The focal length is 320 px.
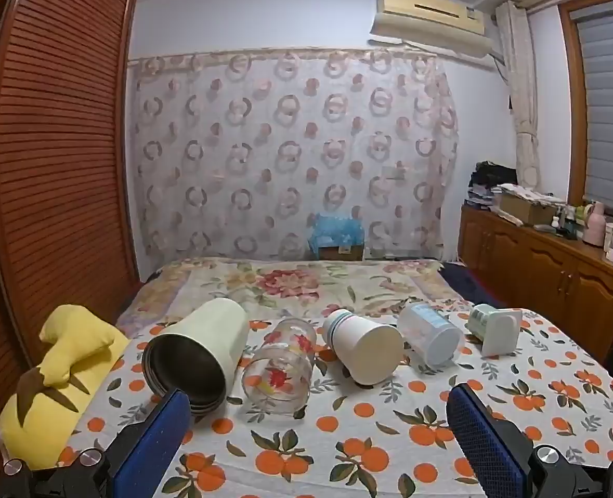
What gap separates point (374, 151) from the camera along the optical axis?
7.028 ft

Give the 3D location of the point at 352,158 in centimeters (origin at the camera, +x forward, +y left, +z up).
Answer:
(216.0, -31.4, 63.6)

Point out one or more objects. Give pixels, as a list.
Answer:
- cream air conditioner (429, 18)

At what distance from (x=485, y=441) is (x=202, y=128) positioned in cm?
228.7

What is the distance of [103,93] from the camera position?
941 millimetres

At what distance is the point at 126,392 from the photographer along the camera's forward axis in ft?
0.966

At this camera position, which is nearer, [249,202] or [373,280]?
[373,280]

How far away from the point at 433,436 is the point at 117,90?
4.797 ft

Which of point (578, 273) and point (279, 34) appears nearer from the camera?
point (578, 273)

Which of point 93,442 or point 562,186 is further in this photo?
point 562,186

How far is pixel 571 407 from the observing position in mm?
239

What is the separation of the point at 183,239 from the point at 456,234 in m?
2.064

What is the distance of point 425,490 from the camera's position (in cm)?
18.4

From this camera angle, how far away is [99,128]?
95.8 centimetres

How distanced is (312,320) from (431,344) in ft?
2.370

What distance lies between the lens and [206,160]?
6.851ft

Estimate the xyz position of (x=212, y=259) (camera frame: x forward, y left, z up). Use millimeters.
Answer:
(1561, 472, -45)

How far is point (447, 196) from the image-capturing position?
2248mm
